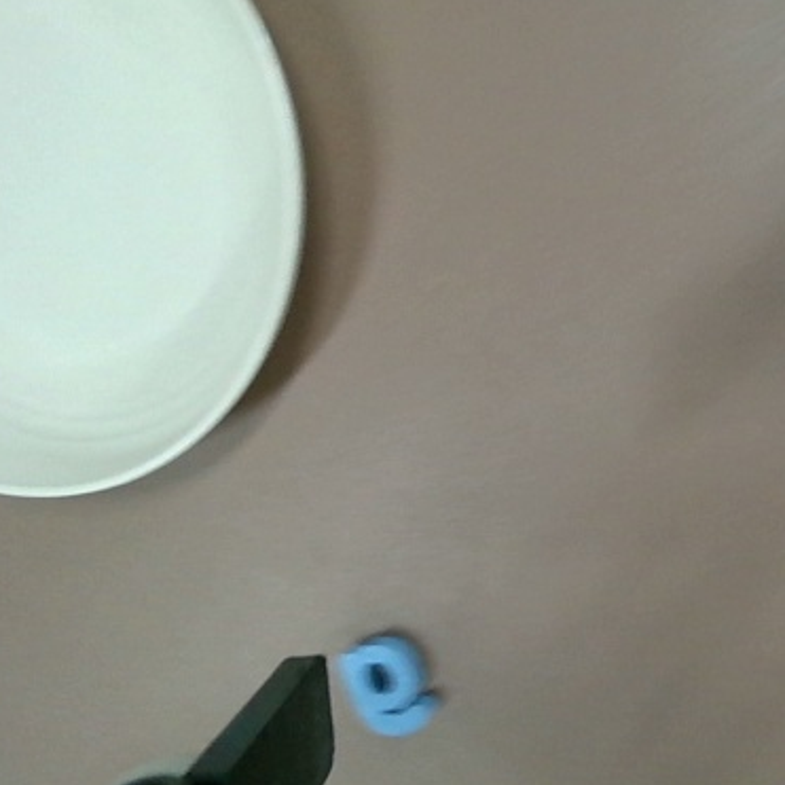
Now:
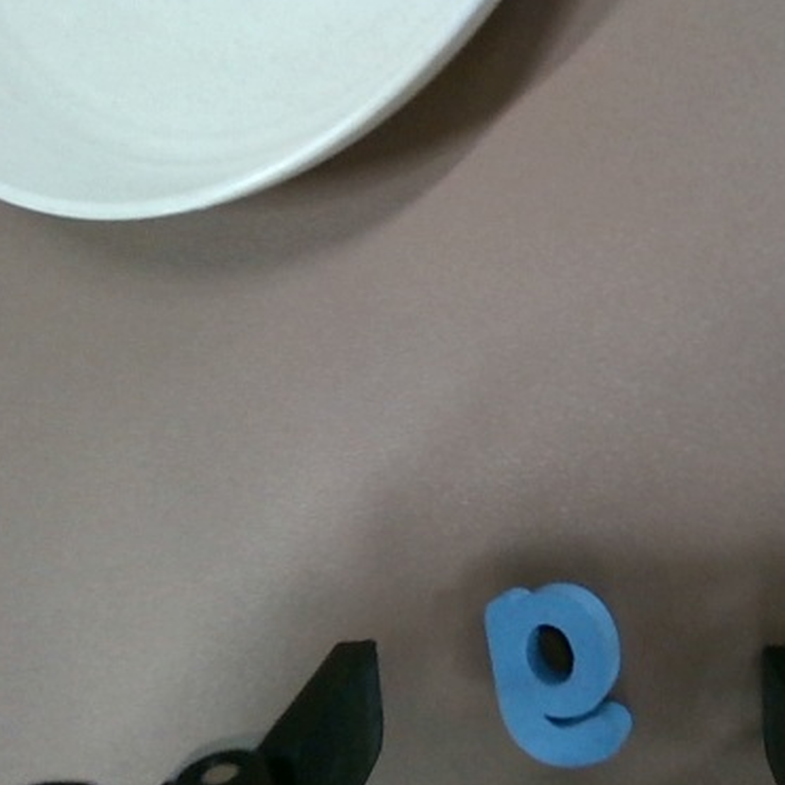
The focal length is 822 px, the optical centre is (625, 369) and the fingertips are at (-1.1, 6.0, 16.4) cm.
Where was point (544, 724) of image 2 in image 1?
[383, 715]
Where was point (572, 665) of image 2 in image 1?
[396, 680]
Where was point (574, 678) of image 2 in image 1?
[395, 688]
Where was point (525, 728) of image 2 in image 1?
[373, 719]
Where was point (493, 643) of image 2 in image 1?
[345, 677]
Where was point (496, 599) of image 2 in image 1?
[343, 654]
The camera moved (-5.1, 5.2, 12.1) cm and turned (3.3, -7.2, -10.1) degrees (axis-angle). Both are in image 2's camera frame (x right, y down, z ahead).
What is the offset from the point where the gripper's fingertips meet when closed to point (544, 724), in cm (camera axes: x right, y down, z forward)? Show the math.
Match in image 1: (383, 715)
Lens distortion: small
Corrected for the turn = (383, 715) rotated by (-3.3, 7.2, 10.1) degrees = (427, 720)
Disparity in x = 427 - 544 = -117 px
Pixels from centre = 427 - 625 = -198 px
Depth = (focal length * move right - pixels from centre * move ahead) / disparity = (822 * (-5.1) - (-198) * 12.1) / (-117) = (-4192.2 - (-2395.8)) / (-117) = -1796.4 / (-117) = 15.4 cm
Right of the camera = (x - centre x) * depth / focal length = (544 - 625) * 15.4 / 822 = -1.5 cm
Down from the camera = (y - centre y) * depth / focal length = (724 - 369) * 15.4 / 822 = 6.7 cm
From the fingertips = (right, down, depth) - fingertips = (-1.5, 6.7, 15.4) - (-1.1, 6.0, 16.4) = (-0.4, 0.7, -1.0) cm
Between the fingers? yes
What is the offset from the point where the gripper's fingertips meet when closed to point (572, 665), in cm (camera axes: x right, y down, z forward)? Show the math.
Match in image 1: (396, 680)
Lens distortion: small
Corrected for the turn = (396, 680) rotated by (-3.3, 7.2, 10.1) degrees = (446, 689)
Disparity in x = 446 - 572 = -126 px
Pixels from centre = 446 - 625 = -179 px
Depth = (focal length * move right - pixels from centre * move ahead) / disparity = (822 * (-5.1) - (-179) * 12.1) / (-126) = (-4192.2 - (-2165.9)) / (-126) = -2026.3 / (-126) = 16.1 cm
Right of the camera = (x - centre x) * depth / focal length = (572 - 625) * 16.1 / 822 = -1.0 cm
Down from the camera = (y - centre y) * depth / focal length = (665 - 369) * 16.1 / 822 = 5.8 cm
From the fingertips = (right, down, depth) - fingertips = (-1.0, 5.8, 16.1) - (-1.1, 6.0, 16.4) = (0.1, -0.2, -0.3) cm
Between the fingers? yes
